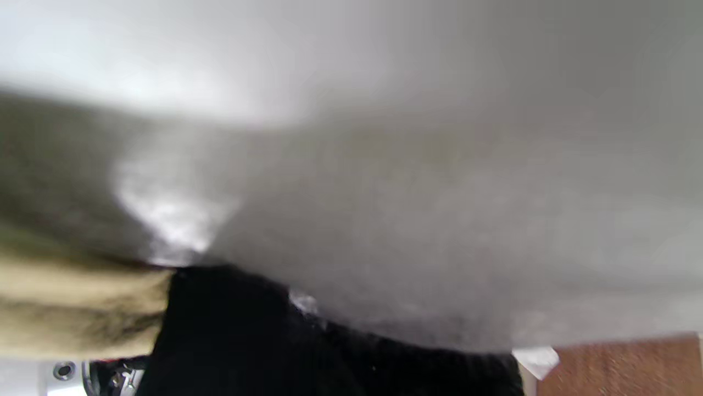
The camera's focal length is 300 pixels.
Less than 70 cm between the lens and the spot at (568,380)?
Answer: yes
